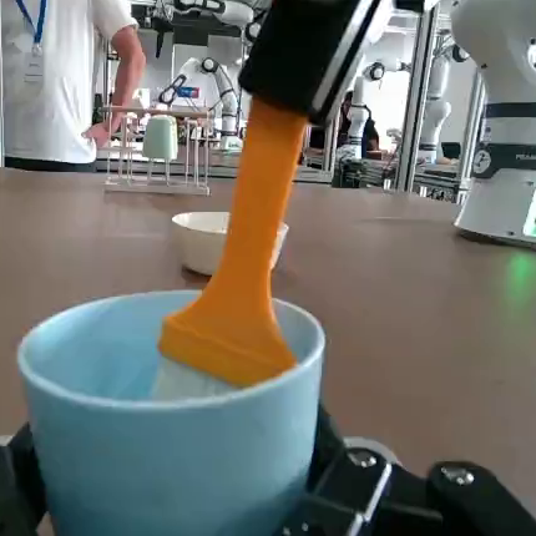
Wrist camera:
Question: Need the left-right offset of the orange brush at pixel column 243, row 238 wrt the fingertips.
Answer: right 1.6 cm

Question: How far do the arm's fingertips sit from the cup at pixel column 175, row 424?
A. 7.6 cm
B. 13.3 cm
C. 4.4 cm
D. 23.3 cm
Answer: A

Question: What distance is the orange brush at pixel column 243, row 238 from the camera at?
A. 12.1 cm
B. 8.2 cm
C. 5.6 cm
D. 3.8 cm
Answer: A

